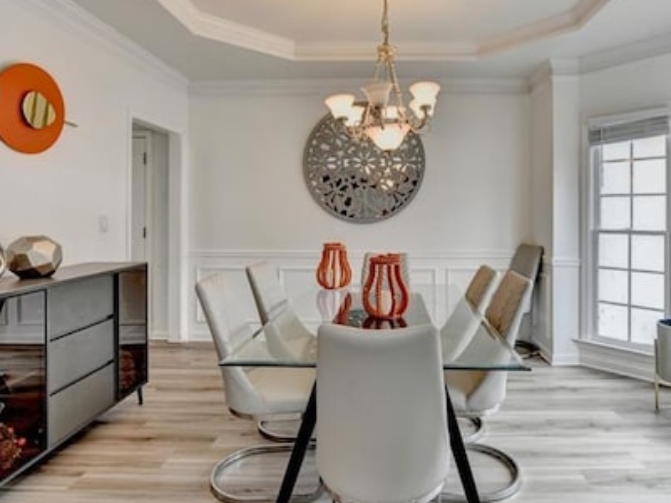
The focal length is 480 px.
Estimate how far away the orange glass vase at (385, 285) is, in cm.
240.4
